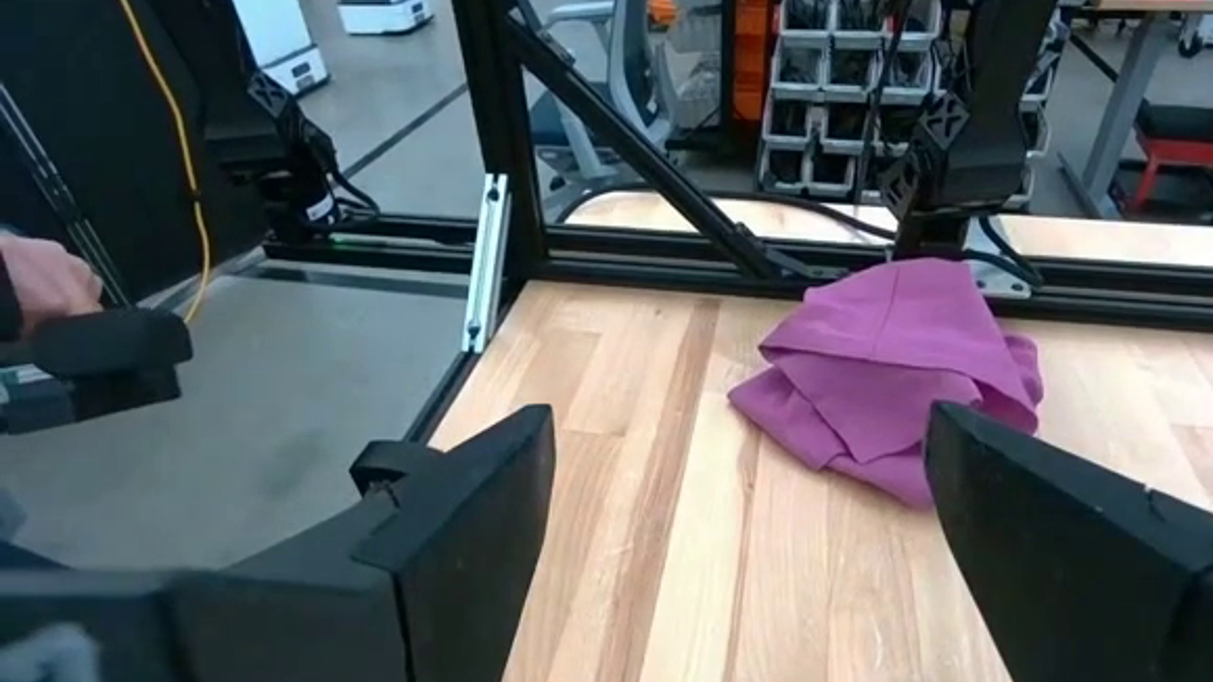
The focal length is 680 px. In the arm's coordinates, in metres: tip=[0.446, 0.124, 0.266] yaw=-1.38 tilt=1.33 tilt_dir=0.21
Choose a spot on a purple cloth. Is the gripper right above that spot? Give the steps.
Purple cloth: pixel (900, 373)
Where the gripper would land: below the picture
Offset right in the picture ≈ 0.123 m
Offset up in the picture ≈ 0.258 m
Picture right, in the arm's axes = (cos(yaw), sin(yaw)) = (cos(-1.38), sin(-1.38)) = (0.190, -0.982)
Picture up, in the arm's axes = (-sin(yaw), cos(yaw)) = (0.982, 0.190)
Move = offset right · picture right + offset up · picture up = 0.123 · (0.190, -0.982) + 0.258 · (0.982, 0.190) = (0.277, -0.072) m
New position = tip + move = (0.446, 0.124) + (0.277, -0.072) = (0.723, 0.052) m
Length of the move = √(0.277² + (-0.072)²) = 0.286 m
Lined up (within 0.02 m)? 0.286 ≥ 0.02, so no
